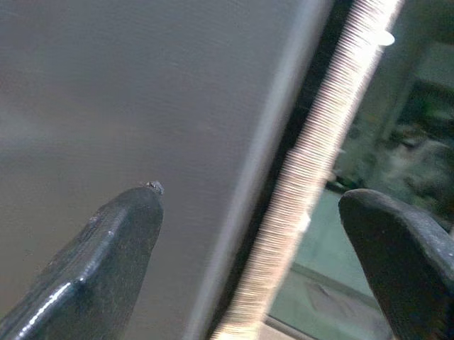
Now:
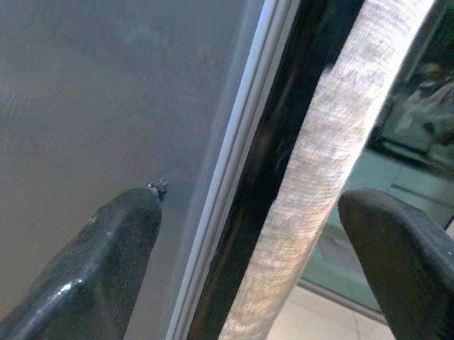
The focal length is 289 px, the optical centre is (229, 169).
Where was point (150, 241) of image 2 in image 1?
on the gripper
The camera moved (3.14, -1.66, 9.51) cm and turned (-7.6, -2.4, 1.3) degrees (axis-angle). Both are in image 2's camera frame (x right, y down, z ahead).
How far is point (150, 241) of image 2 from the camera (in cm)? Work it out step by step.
Match in image 1: it moves with the camera, so can't triangulate
Depth ≈ 9.0 cm
